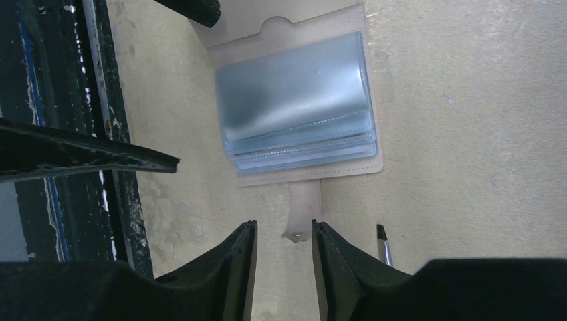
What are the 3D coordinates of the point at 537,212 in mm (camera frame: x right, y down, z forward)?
(136, 26, 157)

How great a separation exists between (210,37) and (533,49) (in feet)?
0.646

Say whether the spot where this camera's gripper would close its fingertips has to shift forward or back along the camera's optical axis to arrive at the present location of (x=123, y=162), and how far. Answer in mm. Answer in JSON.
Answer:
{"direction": "back", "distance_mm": 41}

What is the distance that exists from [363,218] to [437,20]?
0.407ft

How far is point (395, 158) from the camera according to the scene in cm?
17.7

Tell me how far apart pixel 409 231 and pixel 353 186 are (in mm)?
44

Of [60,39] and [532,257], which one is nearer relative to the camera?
[532,257]

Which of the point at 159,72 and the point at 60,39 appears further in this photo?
the point at 60,39

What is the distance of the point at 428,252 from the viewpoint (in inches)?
6.94

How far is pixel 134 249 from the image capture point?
0.833 ft

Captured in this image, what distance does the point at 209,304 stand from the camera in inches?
2.42

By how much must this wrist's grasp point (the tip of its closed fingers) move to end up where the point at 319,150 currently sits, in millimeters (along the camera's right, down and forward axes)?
(22, -35, 42)

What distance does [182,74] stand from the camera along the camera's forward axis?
0.220 meters

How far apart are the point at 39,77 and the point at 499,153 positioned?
0.367 metres

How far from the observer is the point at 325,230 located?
4.68 inches

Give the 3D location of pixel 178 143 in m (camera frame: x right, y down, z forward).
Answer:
(-0.086, -0.016, 0.227)

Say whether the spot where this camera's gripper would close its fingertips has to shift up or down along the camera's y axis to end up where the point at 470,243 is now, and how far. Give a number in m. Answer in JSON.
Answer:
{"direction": "down", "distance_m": 0.020}

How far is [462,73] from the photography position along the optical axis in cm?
16.2

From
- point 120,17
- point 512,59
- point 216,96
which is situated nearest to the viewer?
point 512,59

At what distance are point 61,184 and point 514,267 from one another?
33.2 centimetres

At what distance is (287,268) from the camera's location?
0.207 metres

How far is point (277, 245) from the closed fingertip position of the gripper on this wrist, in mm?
68

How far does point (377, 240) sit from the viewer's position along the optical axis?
0.185m

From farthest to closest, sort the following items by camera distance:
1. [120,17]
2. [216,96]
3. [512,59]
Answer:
[120,17]
[216,96]
[512,59]

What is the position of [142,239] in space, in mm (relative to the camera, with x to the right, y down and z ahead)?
(-126, 65, 250)

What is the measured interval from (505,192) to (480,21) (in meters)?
0.095

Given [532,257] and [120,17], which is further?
[120,17]
